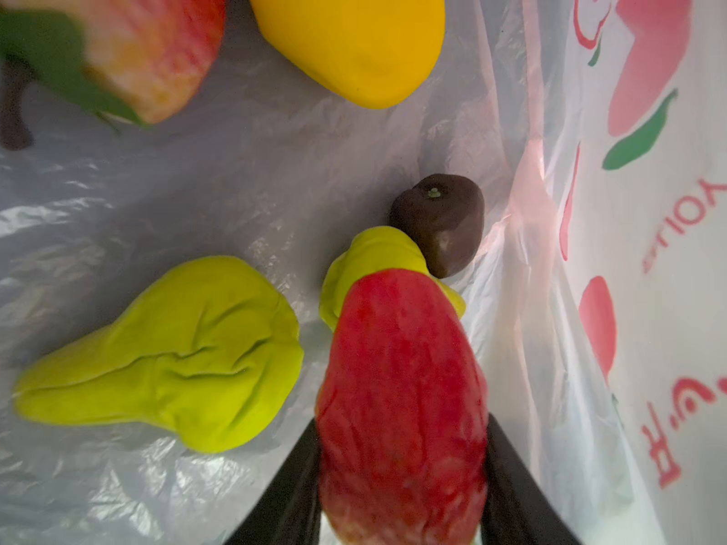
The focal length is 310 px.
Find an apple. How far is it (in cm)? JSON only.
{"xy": [153, 56], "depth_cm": 7.7}
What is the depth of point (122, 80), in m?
0.076
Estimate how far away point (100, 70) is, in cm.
7.3
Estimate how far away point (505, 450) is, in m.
0.078
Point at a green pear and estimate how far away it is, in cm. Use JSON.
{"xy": [177, 349], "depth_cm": 9.7}
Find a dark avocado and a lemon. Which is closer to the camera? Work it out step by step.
Dark avocado: pixel (441, 222), depth: about 16.7 cm
Lemon: pixel (356, 47), depth: about 10.5 cm
Depths: 10.5 < 16.7
Closer to the camera: lemon
